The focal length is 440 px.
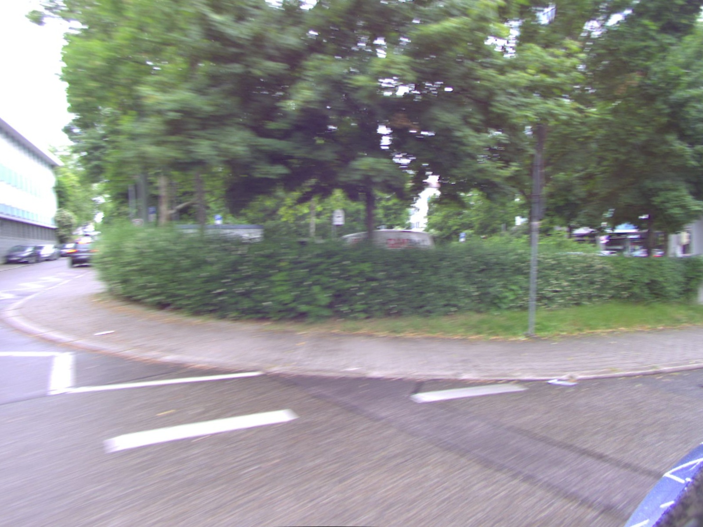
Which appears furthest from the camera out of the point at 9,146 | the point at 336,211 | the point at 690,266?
the point at 9,146

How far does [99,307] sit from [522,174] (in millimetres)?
10260

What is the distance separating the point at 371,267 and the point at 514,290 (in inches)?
144

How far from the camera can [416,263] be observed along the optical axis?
885 centimetres

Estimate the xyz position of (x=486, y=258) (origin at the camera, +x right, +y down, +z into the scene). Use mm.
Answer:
(2838, -112, 9393)

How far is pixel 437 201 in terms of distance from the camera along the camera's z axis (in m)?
11.5

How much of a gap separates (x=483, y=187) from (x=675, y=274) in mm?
6683

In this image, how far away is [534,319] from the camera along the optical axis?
364 inches

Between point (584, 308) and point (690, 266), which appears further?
point (690, 266)

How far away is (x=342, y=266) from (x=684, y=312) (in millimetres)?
8879

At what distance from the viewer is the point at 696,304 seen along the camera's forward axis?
473 inches

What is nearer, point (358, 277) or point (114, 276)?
point (358, 277)

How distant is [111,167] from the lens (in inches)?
392

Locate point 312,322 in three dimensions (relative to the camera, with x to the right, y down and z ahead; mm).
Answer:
(-716, 1041, 7964)

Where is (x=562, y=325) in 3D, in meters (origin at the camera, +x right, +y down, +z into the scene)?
(4.20, 1.20, 8.99)

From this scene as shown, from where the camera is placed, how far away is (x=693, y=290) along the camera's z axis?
12847 millimetres

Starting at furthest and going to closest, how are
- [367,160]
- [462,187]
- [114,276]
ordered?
[462,187] → [114,276] → [367,160]

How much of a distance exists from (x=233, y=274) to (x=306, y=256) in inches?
53.7

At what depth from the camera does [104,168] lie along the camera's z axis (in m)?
9.97

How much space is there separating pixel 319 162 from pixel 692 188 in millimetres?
9855

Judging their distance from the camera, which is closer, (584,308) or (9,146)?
(584,308)

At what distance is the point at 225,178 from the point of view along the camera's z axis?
7.67 m

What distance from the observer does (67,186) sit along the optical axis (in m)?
54.1
